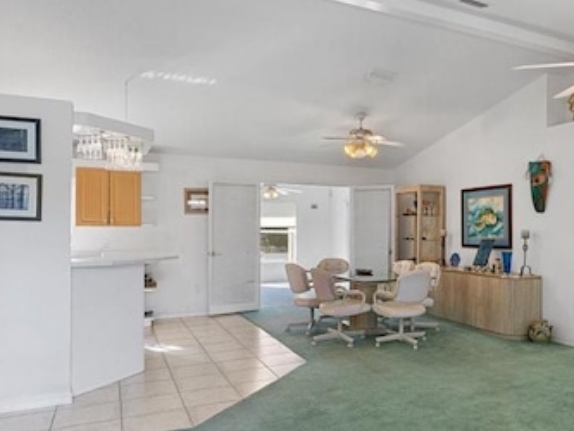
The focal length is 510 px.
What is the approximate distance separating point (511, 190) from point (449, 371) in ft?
9.41

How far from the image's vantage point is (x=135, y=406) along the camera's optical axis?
13.3 feet

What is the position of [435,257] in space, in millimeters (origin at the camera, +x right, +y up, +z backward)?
(2315, -655, -7685)

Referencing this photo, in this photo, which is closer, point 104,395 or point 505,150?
point 104,395

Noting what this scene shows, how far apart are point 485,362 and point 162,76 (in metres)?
4.30

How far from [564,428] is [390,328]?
3.55 m

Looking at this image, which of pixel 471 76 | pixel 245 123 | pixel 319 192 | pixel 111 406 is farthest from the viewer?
pixel 319 192

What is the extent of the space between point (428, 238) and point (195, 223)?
3582 mm

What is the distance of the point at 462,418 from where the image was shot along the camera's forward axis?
131 inches

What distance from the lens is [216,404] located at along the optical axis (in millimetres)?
3989

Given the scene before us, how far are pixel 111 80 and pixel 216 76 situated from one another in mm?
984

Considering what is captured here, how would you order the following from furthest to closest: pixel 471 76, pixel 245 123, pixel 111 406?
1. pixel 245 123
2. pixel 471 76
3. pixel 111 406

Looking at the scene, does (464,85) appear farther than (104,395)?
Yes

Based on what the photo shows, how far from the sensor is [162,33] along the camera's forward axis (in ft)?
15.2

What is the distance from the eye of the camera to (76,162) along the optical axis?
6.18 m

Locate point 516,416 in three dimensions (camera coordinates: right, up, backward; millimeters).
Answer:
(1601, -1414, -3289)

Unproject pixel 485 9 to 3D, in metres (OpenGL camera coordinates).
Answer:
(1.63, 1.70, -4.06)

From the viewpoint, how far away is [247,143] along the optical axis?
7.78 m

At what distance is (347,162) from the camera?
352 inches

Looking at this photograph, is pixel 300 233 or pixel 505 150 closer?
pixel 505 150

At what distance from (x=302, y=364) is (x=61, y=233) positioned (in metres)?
2.33

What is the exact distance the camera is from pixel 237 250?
8314 mm

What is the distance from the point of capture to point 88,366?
14.8 feet
